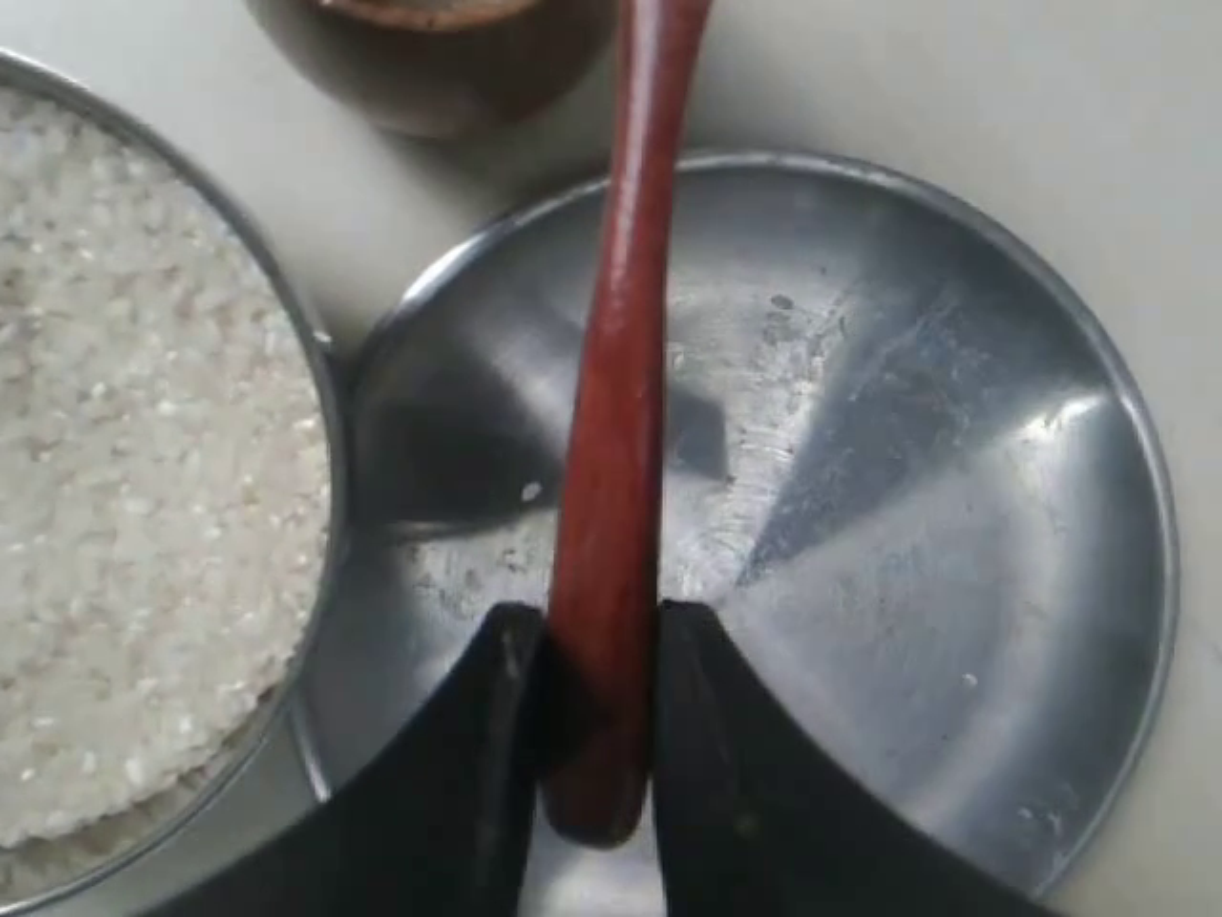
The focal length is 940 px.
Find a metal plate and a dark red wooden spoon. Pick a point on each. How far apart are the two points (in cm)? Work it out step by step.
Metal plate: pixel (919, 495), depth ~ 22.5 cm
Dark red wooden spoon: pixel (604, 577), depth ~ 10.6 cm
Gap across the image ~ 7.4 cm
Depth gap = 22.5 - 10.6 = 11.9 cm
Straight-line distance = sqrt(gap across the image**2 + depth gap**2) = sqrt(7.4**2 + 11.9**2) = 14.0 cm
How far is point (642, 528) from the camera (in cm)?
10.7
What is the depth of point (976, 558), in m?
0.227
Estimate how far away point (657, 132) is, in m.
0.109
